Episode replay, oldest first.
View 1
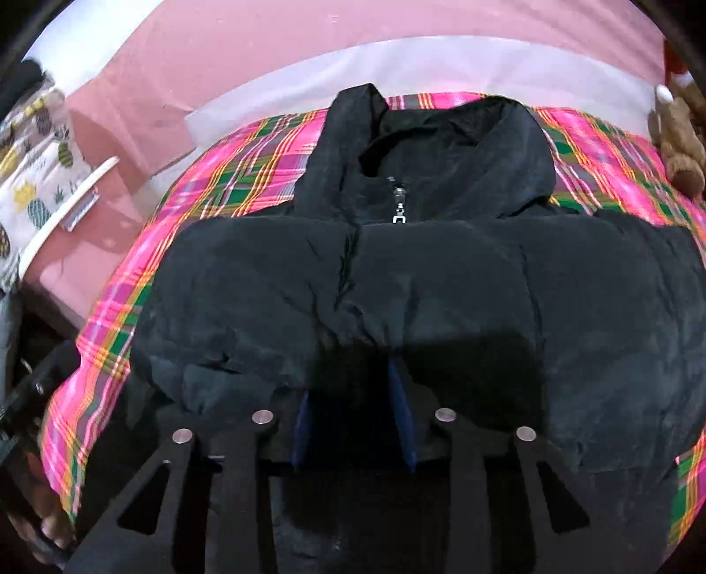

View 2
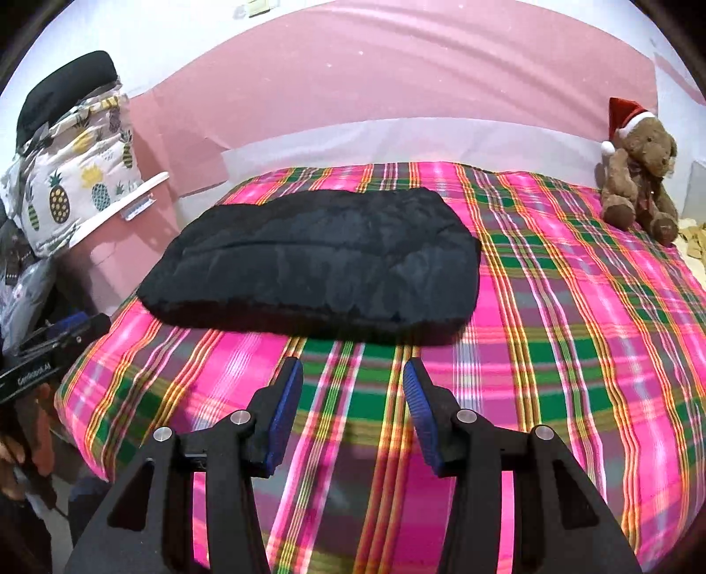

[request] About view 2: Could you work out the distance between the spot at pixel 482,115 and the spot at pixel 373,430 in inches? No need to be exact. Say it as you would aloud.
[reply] Thirty-four inches
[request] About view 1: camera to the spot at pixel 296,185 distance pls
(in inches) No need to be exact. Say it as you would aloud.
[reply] Eleven inches
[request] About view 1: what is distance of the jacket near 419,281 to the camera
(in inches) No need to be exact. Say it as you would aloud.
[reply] Six inches
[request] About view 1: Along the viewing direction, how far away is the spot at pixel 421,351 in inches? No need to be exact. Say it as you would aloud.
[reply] Five inches
